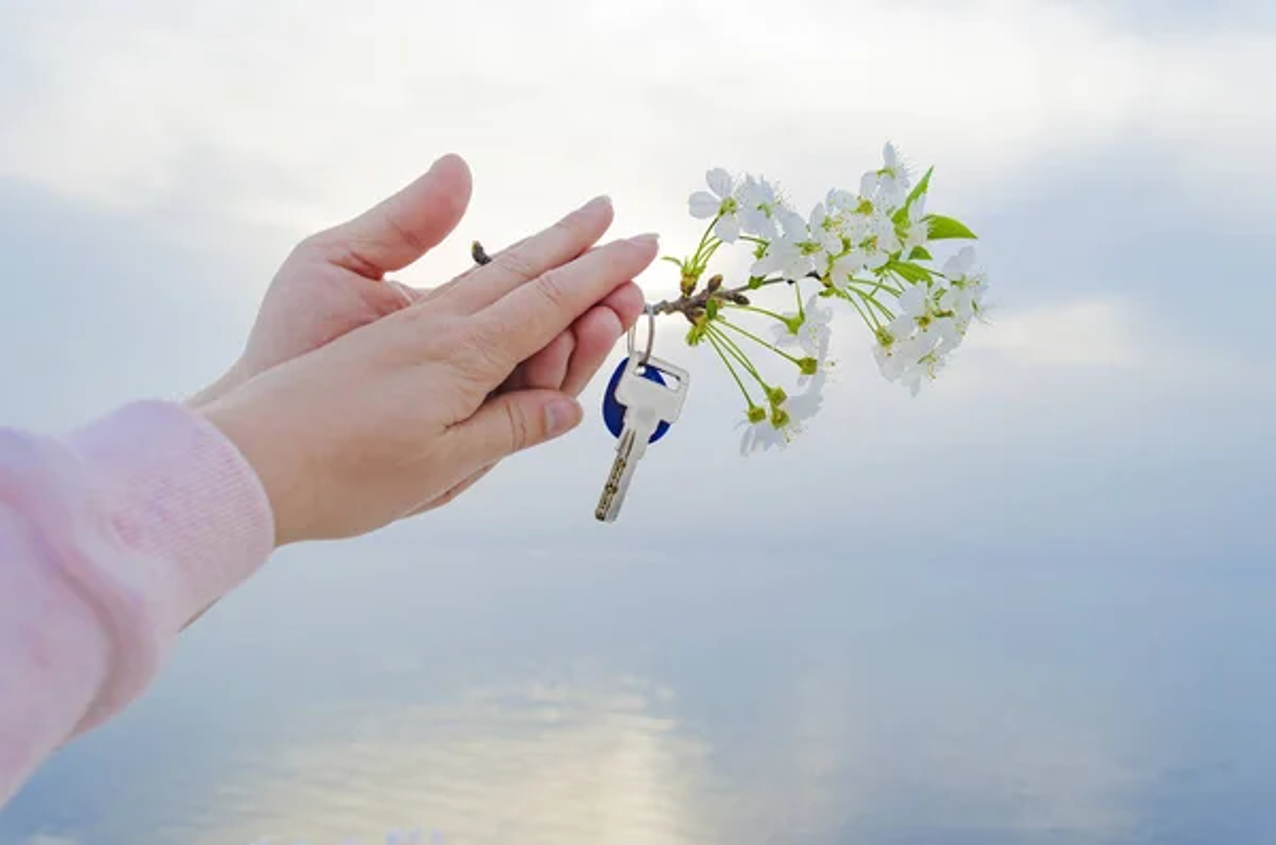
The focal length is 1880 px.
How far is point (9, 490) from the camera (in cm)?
46.6
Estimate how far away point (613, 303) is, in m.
0.63
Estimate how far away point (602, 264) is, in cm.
61.9
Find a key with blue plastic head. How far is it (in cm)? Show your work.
Position in the image: (641, 422)
Edge pixels: (602, 520), (662, 362)
Size in the image = √((662 - 602)² + (520 - 362)²) = 169 px
Actual size ≈ 6.0 cm
Depth = focal length × actual size / size in the image = 1880 × 6.0 / 169 = 66.7 cm
